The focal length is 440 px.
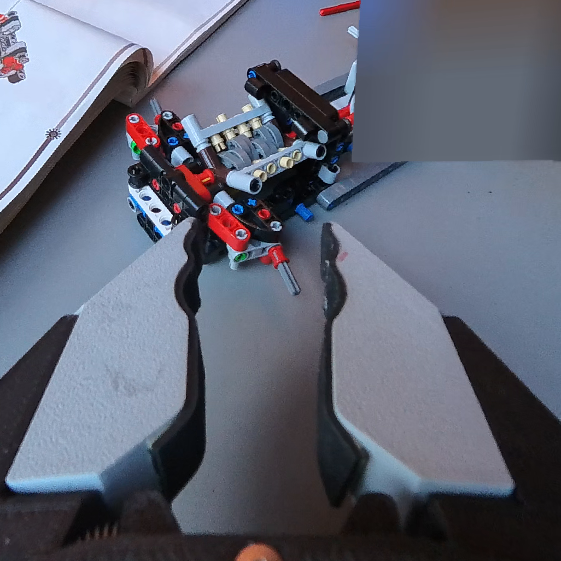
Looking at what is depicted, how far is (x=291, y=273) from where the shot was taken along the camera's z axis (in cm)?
19.2

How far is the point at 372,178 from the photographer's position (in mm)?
243

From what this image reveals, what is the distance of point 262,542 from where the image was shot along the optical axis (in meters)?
0.054

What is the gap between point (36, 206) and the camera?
0.198 meters

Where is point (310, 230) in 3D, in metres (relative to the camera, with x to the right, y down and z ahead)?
(0.015, -0.026, 0.223)

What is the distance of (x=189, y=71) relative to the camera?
0.270 meters

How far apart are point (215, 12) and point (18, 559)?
1.101ft

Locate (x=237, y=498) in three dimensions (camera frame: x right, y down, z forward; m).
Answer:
(-0.015, 0.075, 0.155)

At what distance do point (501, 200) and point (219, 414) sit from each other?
0.204 meters

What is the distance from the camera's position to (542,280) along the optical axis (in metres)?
0.236

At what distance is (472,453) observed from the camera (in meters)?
0.069

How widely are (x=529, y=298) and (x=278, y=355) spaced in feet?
0.443

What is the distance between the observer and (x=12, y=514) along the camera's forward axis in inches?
2.32

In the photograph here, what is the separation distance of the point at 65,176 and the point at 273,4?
22.4 cm

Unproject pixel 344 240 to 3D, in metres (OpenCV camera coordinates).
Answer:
(0.017, -0.011, 0.120)

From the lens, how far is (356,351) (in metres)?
0.086

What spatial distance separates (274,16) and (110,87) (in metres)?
0.167
